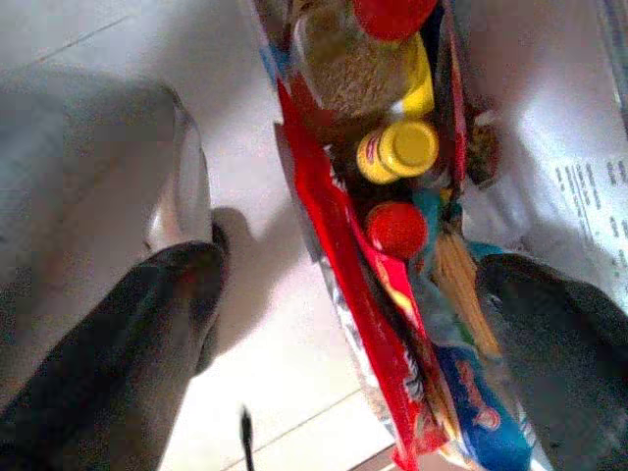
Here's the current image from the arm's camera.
Measured in 3D, the distance from the point at x=148, y=365 to the point at x=596, y=309 is 0.08m.
Along the camera's viewing axis, the point at x=136, y=388 is 0.06m out.
Seen from the camera, the point at x=552, y=311 lies at a depth of 0.07m.
Checking the point at x=596, y=309 against the point at x=245, y=144, the farther from the camera turns out to be the point at x=245, y=144.
